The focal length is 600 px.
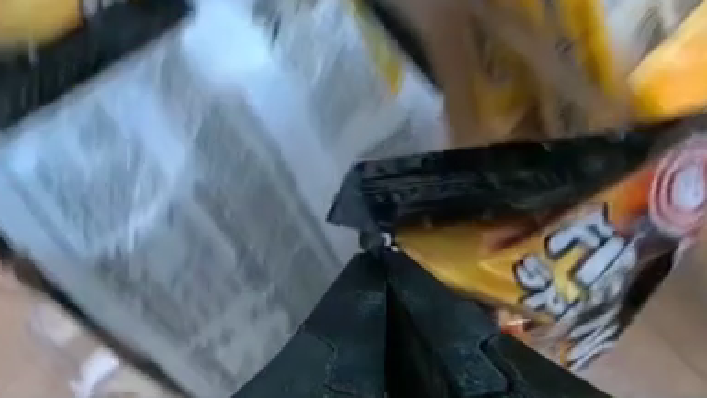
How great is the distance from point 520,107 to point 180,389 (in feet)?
0.559

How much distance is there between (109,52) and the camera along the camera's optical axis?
109 millimetres

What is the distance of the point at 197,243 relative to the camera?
4.82 inches

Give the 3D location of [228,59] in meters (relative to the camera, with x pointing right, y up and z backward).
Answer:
(-0.025, 0.028, -0.118)

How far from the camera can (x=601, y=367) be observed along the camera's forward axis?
0.776 feet

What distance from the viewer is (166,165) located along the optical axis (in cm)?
11.5

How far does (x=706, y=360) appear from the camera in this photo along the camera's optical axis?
247 mm

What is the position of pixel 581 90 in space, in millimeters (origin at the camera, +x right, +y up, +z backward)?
(75, 36, -197)

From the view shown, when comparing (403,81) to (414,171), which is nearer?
(414,171)

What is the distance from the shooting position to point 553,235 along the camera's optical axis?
11.9 cm

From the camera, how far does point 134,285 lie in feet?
0.388

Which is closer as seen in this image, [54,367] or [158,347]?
[158,347]

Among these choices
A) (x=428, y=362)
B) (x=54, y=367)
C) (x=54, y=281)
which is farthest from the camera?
(x=54, y=367)

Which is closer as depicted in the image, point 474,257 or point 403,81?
point 474,257

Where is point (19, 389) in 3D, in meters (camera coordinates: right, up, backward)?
(-0.109, -0.062, -0.190)

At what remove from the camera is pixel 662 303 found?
25.0 cm

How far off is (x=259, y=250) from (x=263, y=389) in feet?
0.240

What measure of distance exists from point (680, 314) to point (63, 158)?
0.243 m

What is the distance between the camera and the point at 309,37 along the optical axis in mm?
126

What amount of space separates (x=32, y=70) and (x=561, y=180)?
103 millimetres

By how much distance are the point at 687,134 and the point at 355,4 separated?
0.248ft

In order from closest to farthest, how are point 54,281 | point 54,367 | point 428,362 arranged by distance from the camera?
point 428,362
point 54,281
point 54,367

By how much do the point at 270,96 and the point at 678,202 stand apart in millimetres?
87
